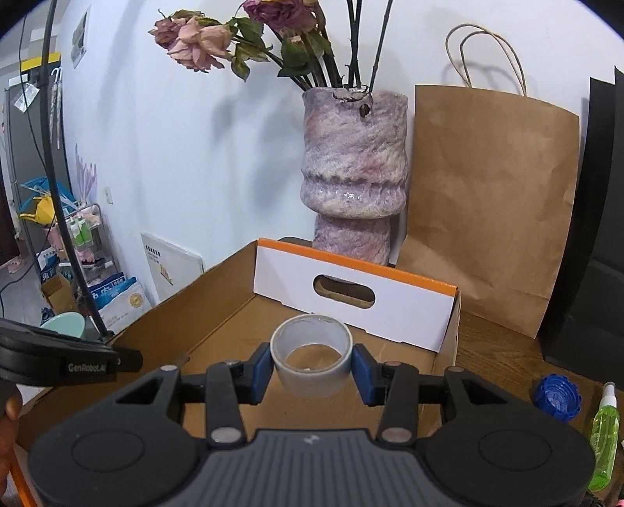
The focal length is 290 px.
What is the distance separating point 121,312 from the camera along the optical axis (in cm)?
108.9

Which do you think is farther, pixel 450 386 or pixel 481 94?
pixel 481 94

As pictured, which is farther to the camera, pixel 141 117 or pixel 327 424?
pixel 141 117

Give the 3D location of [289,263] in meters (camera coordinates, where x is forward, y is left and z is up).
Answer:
(0.312, 0.026, 0.020)

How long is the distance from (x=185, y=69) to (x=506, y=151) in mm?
686

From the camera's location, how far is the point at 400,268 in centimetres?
36.4

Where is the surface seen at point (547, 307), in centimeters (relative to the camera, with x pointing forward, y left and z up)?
(25.4, -27.0, -3.0)

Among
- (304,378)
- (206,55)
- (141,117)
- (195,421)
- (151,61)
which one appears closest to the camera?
(304,378)

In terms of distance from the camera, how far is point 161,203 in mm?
797

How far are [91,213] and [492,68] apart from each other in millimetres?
1656

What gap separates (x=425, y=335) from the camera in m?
0.26

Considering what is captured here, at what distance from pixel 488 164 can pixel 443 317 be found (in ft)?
0.56

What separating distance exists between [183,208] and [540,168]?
79.5 cm

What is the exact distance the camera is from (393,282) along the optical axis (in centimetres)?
26.6

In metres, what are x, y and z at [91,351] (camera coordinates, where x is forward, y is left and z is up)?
(0.119, 0.119, -0.037)

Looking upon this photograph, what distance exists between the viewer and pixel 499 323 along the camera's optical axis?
293mm

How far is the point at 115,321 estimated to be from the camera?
1.07 meters

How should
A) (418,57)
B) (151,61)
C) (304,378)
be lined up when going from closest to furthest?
(304,378), (418,57), (151,61)

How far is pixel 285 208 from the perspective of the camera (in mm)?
526

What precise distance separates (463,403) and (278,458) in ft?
0.17

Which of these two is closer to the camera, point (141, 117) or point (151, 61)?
point (151, 61)

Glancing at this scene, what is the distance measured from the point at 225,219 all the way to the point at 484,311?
563 millimetres

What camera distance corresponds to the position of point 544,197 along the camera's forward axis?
0.22m
